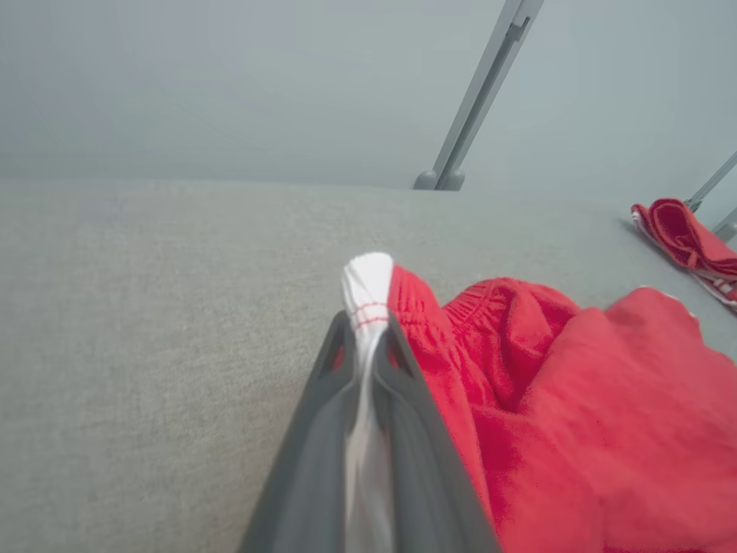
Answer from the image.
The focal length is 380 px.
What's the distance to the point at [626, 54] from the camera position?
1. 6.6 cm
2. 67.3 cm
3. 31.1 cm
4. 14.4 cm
2
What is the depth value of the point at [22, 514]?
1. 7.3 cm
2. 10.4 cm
2
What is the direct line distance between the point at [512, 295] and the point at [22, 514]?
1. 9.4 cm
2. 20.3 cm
2
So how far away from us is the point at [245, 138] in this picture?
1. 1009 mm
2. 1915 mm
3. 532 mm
3
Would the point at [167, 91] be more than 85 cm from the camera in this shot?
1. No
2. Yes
1
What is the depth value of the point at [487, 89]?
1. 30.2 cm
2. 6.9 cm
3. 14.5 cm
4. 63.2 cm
4
